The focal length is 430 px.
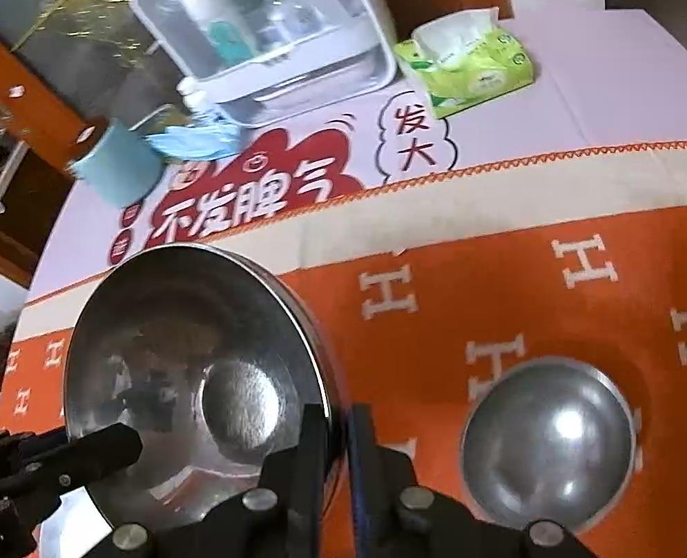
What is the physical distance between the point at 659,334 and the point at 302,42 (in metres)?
0.458

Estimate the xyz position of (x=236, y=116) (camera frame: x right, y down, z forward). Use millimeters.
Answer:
(-148, -230, 550)

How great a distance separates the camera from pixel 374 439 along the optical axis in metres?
0.100

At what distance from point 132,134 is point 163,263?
0.541 meters

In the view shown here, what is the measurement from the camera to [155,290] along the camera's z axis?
156mm

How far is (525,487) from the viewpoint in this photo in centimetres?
22.5

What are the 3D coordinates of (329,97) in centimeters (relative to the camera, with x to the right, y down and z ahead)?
(-1.8, -24.1, 52.3)

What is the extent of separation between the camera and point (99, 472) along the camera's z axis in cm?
13.2

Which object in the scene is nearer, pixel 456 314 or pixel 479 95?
pixel 456 314

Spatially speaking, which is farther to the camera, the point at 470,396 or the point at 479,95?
the point at 479,95

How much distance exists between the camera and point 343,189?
0.450 metres

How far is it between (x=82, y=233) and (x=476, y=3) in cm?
75.5

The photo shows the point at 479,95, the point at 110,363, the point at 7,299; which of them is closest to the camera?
the point at 110,363

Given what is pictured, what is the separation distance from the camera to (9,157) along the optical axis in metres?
1.253

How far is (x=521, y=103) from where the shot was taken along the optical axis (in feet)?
1.361

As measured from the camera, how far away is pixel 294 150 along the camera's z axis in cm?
51.6

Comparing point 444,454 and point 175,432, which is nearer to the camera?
point 175,432

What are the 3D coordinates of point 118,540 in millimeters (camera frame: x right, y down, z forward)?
(-41, 47, 58)

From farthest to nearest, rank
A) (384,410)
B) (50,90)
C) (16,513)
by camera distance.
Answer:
(50,90) → (384,410) → (16,513)

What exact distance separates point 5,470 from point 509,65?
53.0 cm

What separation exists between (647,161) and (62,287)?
2.752 ft

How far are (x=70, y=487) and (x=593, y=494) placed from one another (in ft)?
0.886

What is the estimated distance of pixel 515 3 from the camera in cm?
48.4
